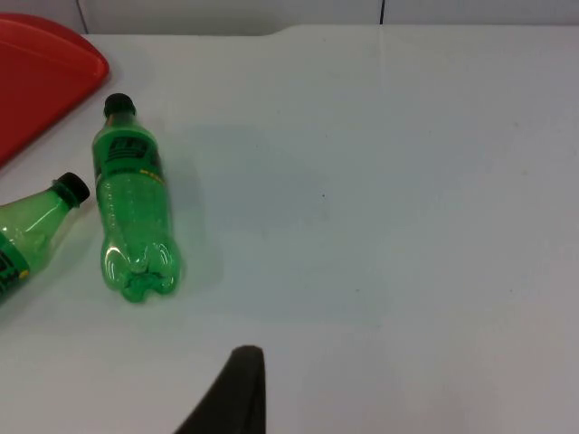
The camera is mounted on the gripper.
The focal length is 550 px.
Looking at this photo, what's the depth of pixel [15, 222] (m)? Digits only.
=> 0.451
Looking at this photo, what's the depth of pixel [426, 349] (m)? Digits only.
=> 0.424
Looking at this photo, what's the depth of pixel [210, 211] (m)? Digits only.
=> 0.521
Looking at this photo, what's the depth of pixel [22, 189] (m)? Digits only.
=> 0.543
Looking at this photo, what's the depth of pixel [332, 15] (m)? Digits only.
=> 0.719
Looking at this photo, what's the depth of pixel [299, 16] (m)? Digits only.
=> 0.722
